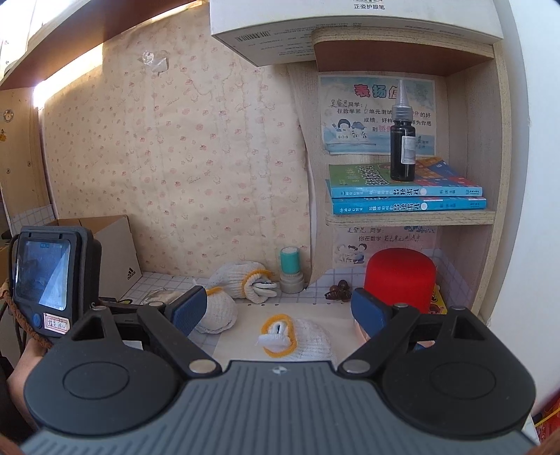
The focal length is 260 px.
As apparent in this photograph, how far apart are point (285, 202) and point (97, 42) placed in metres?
0.435

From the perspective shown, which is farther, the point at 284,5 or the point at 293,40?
the point at 293,40

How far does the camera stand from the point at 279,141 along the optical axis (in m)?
0.313

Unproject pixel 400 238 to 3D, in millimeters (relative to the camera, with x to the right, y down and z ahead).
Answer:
(154, 13, 313)

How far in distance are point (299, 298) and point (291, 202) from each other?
0.132 metres

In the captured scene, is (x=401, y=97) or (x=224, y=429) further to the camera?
(x=401, y=97)

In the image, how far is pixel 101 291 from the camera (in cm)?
31.5

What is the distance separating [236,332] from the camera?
0.293m

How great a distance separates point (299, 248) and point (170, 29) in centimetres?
37.9

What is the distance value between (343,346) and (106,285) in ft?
1.128

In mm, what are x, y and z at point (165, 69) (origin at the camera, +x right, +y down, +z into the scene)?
(-168, -230, 299)

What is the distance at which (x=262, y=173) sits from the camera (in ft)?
1.100

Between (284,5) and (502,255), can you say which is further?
(502,255)

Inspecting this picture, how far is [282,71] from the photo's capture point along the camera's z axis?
0.277 m

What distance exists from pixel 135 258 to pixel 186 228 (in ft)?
0.412

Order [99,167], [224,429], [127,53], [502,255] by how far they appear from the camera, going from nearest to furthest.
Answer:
[224,429] → [502,255] → [127,53] → [99,167]

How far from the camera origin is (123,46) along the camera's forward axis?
28.5 cm

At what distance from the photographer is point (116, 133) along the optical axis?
1.145ft

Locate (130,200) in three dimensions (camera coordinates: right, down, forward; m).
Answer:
(-0.255, -0.049, 0.389)

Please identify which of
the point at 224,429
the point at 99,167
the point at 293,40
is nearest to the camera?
the point at 224,429

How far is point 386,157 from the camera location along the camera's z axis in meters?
0.283

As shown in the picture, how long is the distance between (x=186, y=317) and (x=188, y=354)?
0.044 meters

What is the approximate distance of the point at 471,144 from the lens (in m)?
0.204
